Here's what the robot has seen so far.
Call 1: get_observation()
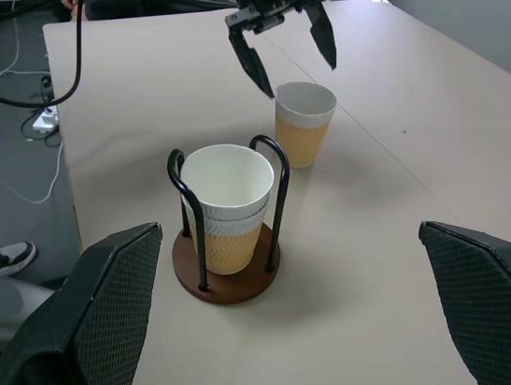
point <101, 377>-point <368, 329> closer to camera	point <101, 377>
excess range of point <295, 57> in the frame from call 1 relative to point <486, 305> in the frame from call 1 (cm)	57.9
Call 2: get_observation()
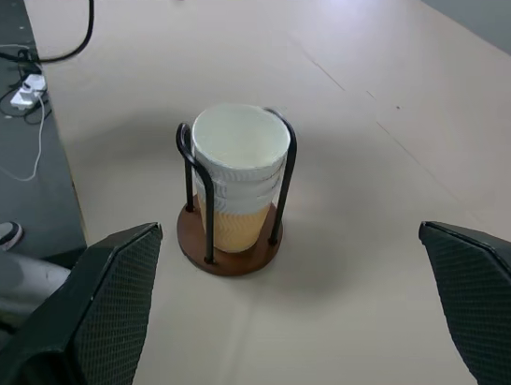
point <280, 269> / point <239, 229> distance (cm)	6.5
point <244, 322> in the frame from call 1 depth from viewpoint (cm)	31.0
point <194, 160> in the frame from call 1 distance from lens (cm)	28.3
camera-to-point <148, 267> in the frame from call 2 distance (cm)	9.2
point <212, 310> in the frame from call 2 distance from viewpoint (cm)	30.7
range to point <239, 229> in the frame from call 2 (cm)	30.1
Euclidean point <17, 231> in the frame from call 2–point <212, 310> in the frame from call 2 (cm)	119.7
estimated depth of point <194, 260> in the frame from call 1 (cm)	33.5
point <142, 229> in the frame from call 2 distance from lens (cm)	9.2
